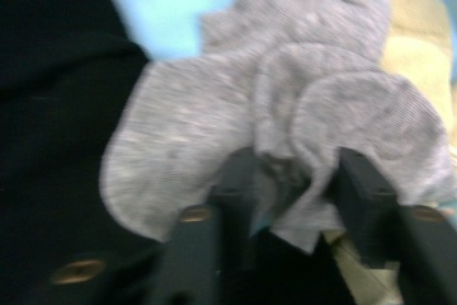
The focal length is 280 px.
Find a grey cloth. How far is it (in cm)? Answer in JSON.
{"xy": [286, 92], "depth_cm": 9.6}
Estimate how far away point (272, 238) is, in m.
0.112
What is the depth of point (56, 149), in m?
0.099
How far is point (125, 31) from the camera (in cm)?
11.0
